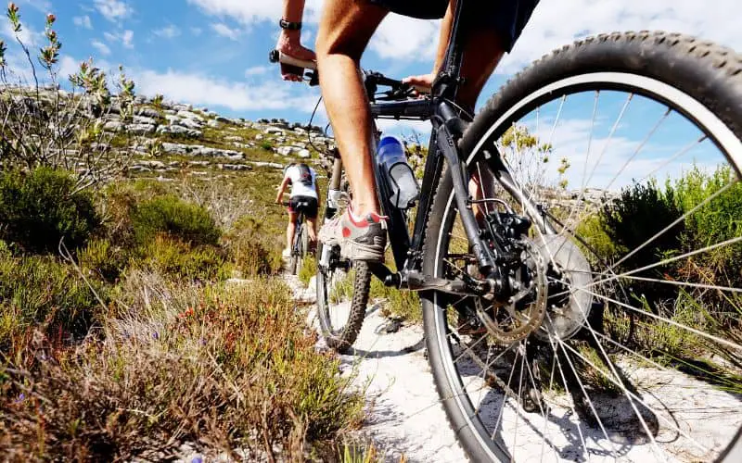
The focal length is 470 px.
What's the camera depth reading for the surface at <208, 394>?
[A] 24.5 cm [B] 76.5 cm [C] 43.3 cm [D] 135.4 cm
B
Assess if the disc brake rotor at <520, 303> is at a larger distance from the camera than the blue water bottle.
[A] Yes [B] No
B
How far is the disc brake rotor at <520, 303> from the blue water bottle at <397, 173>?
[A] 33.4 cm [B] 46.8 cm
B
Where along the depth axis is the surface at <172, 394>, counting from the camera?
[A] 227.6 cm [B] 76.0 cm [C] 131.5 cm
B
